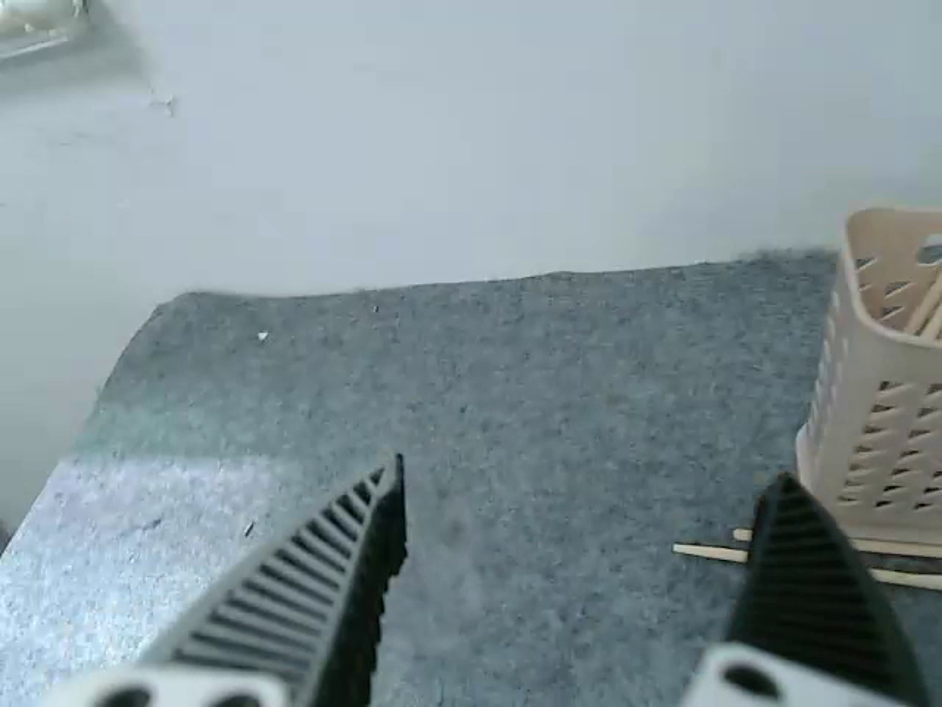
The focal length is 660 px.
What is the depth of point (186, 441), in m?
0.446
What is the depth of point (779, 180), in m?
0.439
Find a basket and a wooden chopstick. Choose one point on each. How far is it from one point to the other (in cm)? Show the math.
Basket: at (869, 494), depth ~ 30.3 cm
Wooden chopstick: at (701, 551), depth ~ 32.5 cm
Difference across the image ~ 7.6 cm
Depth difference = 32.5 - 30.3 = 2.2 cm
Total distance = sqrt(difference across the image**2 + depth difference**2) = sqrt(7.6**2 + 2.2**2) = 7.9 cm
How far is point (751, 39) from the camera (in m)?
0.379
